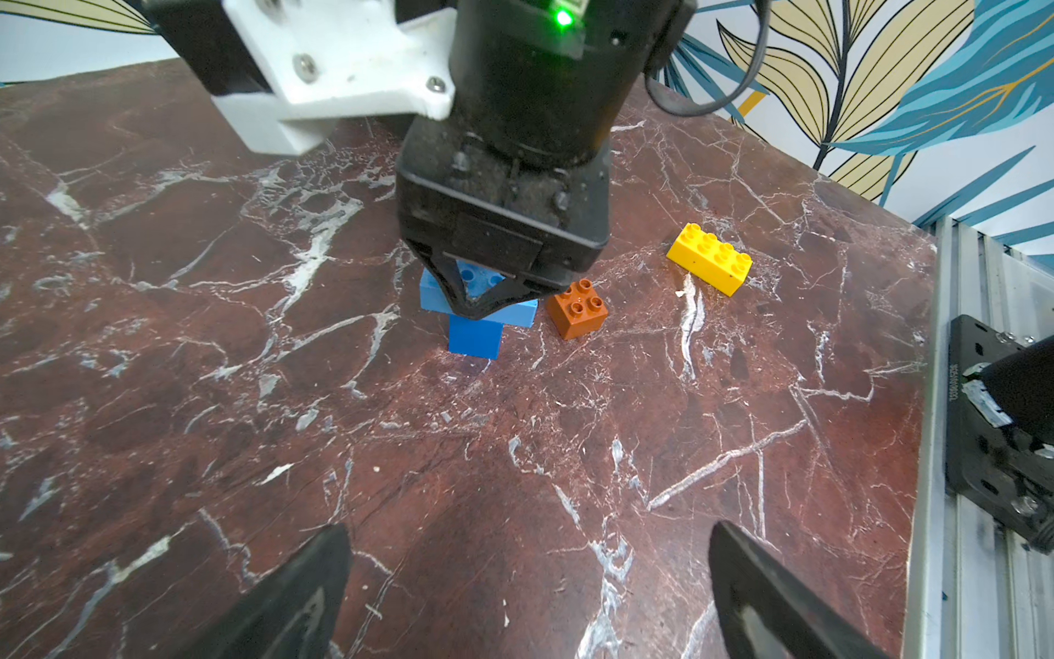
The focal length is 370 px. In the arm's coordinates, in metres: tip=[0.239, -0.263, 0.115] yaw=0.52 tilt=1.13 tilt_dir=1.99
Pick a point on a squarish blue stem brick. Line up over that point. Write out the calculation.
Squarish blue stem brick: at (476, 340)
Spot straight below the gripper: (484, 578)
Error right in the image ≈ -0.015 m
Error up in the image ≈ 0.115 m
Image right, in the arm's axes = (cos(yaw), sin(yaw)) = (cos(0.52), sin(0.52)) = (0.868, 0.497)
Image up, in the arm's axes = (-sin(yaw), cos(yaw)) = (-0.497, 0.868)
Move = error right · image right + error up · image up = -0.015 · (0.868, 0.497) + 0.115 · (-0.497, 0.868) = (-0.070, 0.092) m
Goal = tip + move = (0.239, -0.263) + (-0.070, 0.092) = (0.169, -0.171) m
Distance to move = √((-0.070)² + 0.092²) = 0.116 m
Lined up before the move (within 0.02 m)? 0.116 ≥ 0.02, so no
